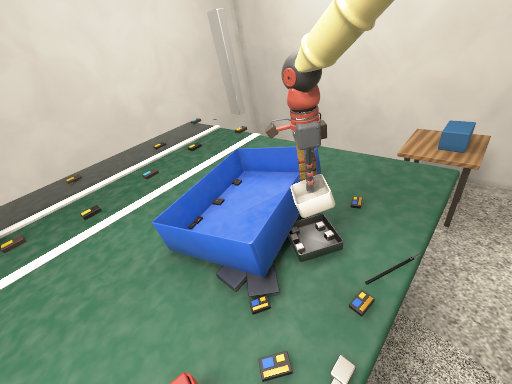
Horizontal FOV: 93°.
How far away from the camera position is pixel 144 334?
62.3 centimetres

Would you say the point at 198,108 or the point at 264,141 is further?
the point at 198,108

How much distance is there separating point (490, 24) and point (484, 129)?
646mm

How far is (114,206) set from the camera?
3.864 feet

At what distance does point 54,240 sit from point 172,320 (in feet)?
2.510

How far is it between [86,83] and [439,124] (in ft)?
8.823

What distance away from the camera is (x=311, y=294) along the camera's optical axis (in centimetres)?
62.9

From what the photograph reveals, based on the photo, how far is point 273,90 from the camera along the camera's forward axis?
8.983ft

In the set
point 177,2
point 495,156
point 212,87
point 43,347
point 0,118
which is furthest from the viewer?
point 212,87

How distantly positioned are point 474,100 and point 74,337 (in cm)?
243.1

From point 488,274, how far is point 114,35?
291.0 centimetres

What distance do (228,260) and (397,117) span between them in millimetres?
2009

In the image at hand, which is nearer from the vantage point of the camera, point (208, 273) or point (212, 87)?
point (208, 273)

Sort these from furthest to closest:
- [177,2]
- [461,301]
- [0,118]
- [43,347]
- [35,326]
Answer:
[177,2], [0,118], [461,301], [35,326], [43,347]

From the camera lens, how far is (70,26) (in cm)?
166.5

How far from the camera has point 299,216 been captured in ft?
2.890

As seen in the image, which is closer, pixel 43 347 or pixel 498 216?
pixel 43 347

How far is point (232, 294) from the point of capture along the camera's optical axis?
671 millimetres

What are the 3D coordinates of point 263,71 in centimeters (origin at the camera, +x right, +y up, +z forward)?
(8.3, 134.1, 269.4)

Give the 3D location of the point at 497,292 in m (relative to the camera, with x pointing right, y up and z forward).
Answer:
(1.219, -0.507, 1.221)

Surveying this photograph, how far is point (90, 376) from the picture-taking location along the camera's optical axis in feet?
1.849

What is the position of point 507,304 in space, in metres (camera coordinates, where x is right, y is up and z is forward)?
(1.215, -0.544, 1.169)

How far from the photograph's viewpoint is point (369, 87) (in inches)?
80.54
